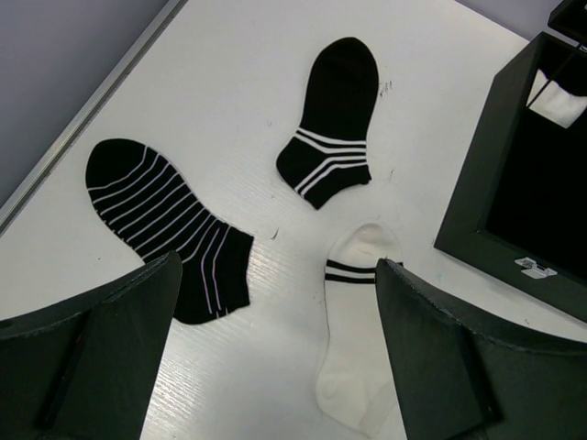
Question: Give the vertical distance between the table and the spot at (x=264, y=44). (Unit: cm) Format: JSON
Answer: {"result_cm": 0.0}

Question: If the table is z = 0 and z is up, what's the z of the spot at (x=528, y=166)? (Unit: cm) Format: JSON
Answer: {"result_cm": 3.6}

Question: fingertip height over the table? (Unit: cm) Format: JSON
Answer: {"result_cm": 20.3}

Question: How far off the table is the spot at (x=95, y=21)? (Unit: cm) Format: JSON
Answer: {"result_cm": 2.2}

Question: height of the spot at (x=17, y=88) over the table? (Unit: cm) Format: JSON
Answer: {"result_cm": 3.8}

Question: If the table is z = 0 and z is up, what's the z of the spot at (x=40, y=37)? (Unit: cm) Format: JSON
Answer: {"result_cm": 5.5}

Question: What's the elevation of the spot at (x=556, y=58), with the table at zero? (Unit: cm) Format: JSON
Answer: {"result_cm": 6.3}

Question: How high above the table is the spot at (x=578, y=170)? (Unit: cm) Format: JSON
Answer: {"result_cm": 3.9}

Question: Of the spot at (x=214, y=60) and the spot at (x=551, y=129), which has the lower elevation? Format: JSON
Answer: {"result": "spot at (x=214, y=60)"}

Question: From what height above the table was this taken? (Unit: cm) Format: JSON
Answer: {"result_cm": 35.2}

